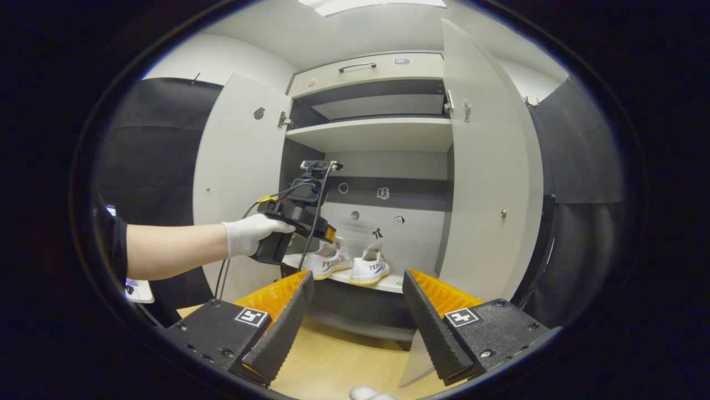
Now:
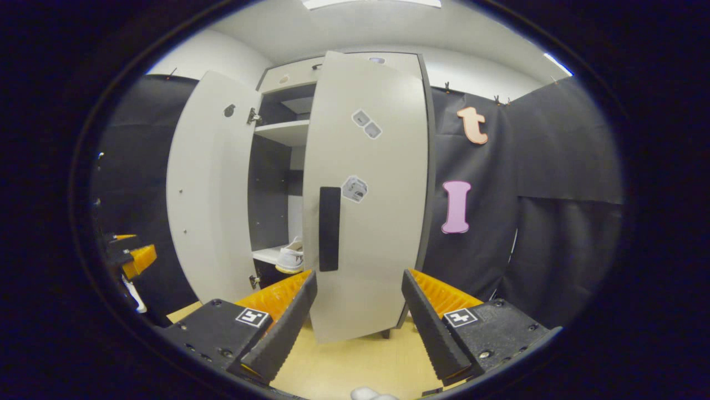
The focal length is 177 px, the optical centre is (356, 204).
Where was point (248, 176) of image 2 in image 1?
[279, 179]
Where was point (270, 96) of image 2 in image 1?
[300, 100]
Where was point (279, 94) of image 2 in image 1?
[308, 98]
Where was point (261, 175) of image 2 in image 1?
[293, 179]
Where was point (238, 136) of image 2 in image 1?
[269, 139]
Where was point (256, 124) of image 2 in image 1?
[287, 128]
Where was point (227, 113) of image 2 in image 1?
[257, 116]
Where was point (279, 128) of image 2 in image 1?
[312, 131]
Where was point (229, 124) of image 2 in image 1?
[259, 126]
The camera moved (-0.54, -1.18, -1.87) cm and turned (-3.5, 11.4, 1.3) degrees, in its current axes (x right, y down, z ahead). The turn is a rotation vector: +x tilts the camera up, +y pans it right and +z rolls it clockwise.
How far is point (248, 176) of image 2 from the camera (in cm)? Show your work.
Same point in image 1: (279, 179)
Lens distortion: too large to triangulate
Estimated depth ≈ 47.0 cm
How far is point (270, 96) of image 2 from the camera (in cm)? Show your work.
Same point in image 1: (300, 100)
Lens distortion: too large to triangulate
Estimated depth ≈ 45.2 cm
